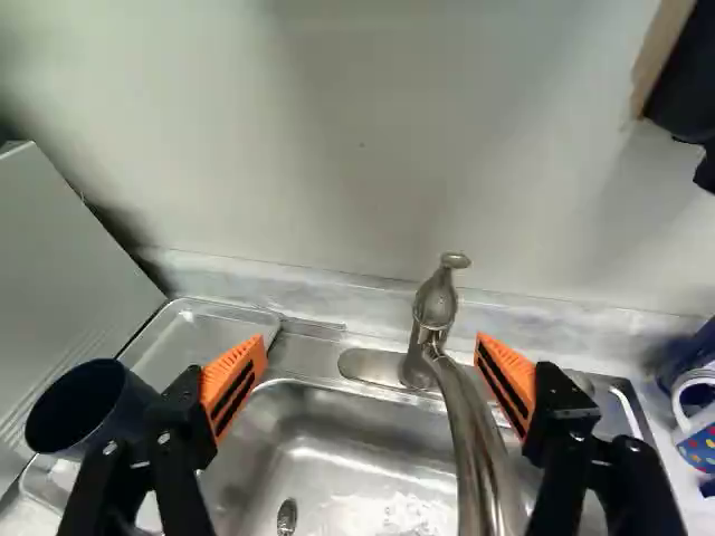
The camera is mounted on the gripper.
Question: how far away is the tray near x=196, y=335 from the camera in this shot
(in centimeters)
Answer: 49.8 centimeters

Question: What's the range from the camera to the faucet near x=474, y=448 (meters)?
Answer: 0.177 meters

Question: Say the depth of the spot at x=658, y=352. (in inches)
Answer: 14.9 inches

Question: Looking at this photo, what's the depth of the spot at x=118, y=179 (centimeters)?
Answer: 40.7 centimeters

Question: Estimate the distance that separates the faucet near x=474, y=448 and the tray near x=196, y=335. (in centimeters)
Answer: 50.6 centimeters

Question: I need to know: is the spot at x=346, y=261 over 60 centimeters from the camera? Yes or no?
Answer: no

